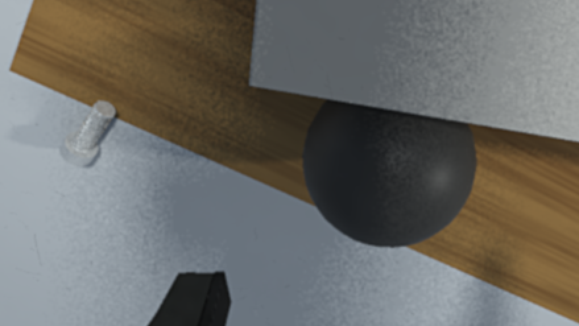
Straight-line range from the fingertips to the bolt: 175 mm.
The gap between the jaw tips and the ball is about 74 mm.
The axial distance from the jaws to the point at (517, 291) is 123 mm.
From the hand's current position, the point at (517, 291) is to the right.
